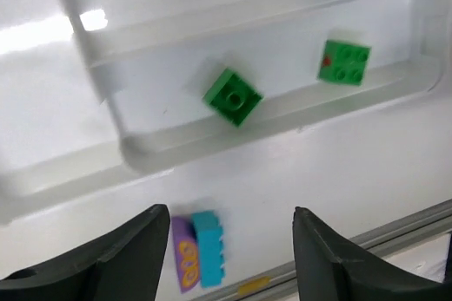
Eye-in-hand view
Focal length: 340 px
With image rows numbered from the top starting at zero, is the row number of the green lego located at (231,95) smaller than that of the purple lego located at (186,256)?
[A] yes [B] no

A

If the picture loses rows of pixels from its bottom, does the green lego located at (231,95) outlast the cyan lego located at (206,223)?
[A] yes [B] no

A

